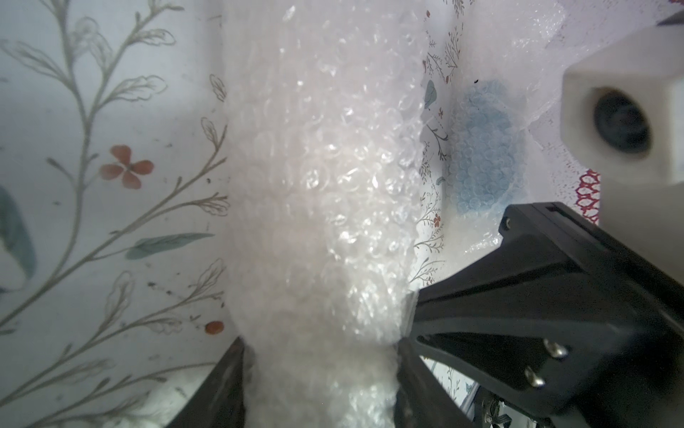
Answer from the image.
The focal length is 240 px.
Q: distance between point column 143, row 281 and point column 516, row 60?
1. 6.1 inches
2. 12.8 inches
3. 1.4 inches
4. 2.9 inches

2.

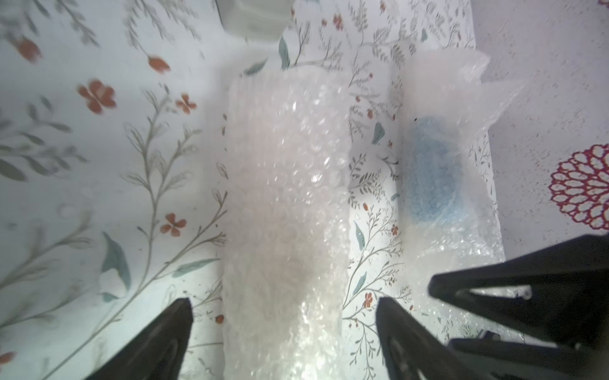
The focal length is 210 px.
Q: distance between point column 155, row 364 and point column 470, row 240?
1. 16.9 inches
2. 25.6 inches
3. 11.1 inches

3.

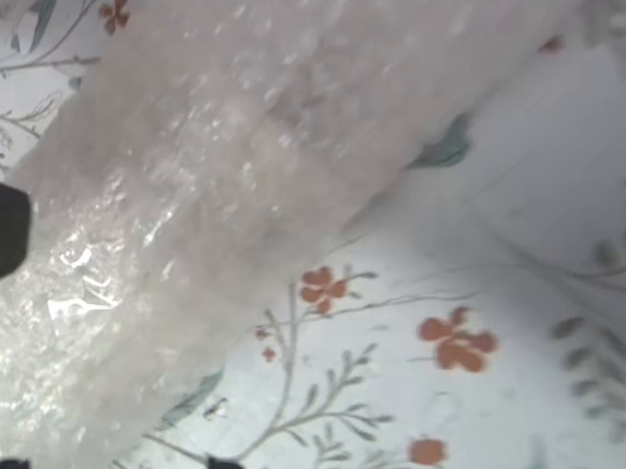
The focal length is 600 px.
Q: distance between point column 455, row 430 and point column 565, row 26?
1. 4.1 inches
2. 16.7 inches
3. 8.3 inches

1.

